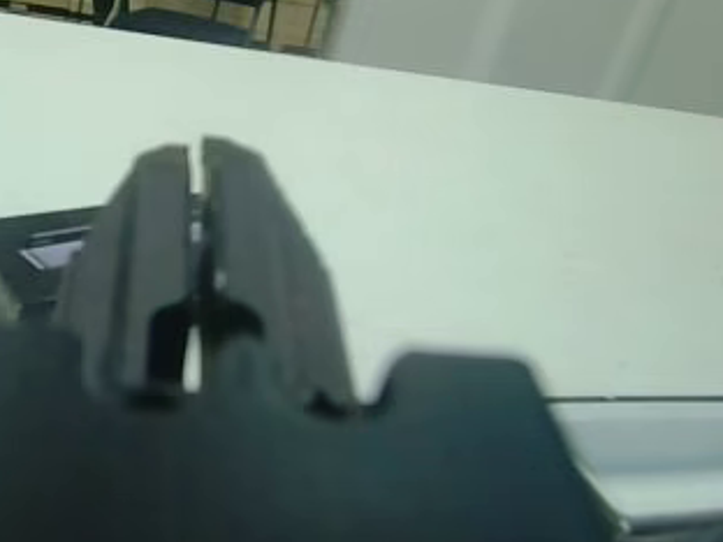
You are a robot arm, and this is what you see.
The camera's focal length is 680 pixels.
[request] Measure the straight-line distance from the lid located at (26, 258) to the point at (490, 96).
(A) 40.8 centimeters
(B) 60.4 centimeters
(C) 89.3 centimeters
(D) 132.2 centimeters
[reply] B
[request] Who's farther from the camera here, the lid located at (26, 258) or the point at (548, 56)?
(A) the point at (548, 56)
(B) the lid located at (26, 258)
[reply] A
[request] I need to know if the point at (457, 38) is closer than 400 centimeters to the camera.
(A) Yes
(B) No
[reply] A
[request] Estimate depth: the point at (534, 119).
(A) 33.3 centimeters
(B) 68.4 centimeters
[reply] B
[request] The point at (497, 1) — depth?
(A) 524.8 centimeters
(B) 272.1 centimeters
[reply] B
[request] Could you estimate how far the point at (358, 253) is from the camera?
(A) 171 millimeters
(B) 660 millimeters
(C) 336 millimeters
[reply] C
